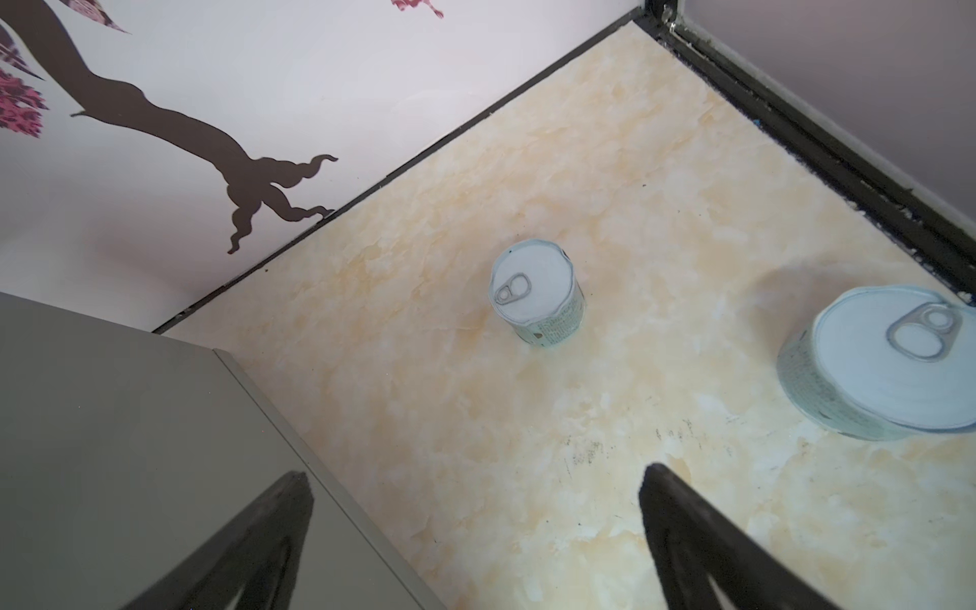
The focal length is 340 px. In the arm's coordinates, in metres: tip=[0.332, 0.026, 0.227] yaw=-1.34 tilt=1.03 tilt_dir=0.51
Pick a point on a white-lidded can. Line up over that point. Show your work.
White-lidded can: pixel (534, 288)
Going straight down, the gripper lands at: (588, 485)
Error right in the image ≈ -0.012 m
Error up in the image ≈ 0.134 m
Image right, in the arm's axes = (cos(yaw), sin(yaw)) = (cos(-1.34), sin(-1.34)) = (0.229, -0.973)
Image up, in the arm's axes = (-sin(yaw), cos(yaw)) = (0.973, 0.229)
Move = error right · image right + error up · image up = -0.012 · (0.229, -0.973) + 0.134 · (0.973, 0.229) = (0.128, 0.042) m
Target = tip + move = (0.332, 0.026) + (0.128, 0.042) = (0.460, 0.068) m
Distance to move = √(0.128² + 0.042²) = 0.135 m
Lined up before moving (within 0.02 m)? 0.135 ≥ 0.02, so no
